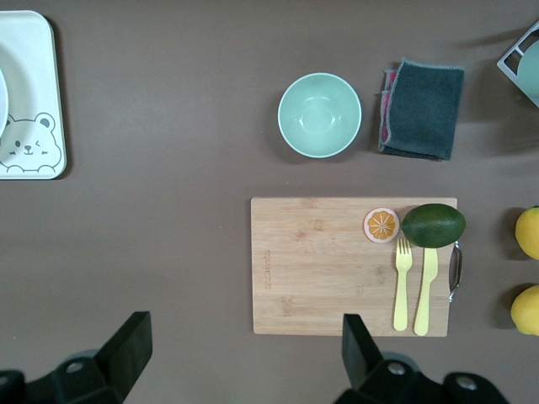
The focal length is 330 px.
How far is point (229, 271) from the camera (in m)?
0.569
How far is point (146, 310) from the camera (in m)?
0.589
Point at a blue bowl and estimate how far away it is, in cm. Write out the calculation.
Location: (318, 117)
Opposite edges: (319, 72), (319, 157)
Size in the image = 157 - 72 = 85 px
True size ≈ 12.3 cm
Distance = focal length · true size / size in the image = 330 · 12.3 / 85 = 47.8 cm
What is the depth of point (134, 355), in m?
0.131
